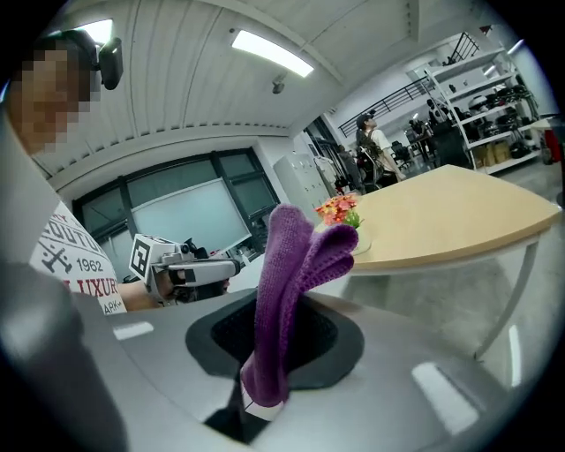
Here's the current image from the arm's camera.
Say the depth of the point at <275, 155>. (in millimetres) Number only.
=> 3029
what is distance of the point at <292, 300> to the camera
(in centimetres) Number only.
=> 7.0
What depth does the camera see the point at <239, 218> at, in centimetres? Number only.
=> 255.8
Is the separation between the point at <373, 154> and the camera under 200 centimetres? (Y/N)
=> Y.
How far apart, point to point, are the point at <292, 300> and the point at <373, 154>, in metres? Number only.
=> 1.782
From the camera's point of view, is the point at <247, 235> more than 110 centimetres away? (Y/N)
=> Y.
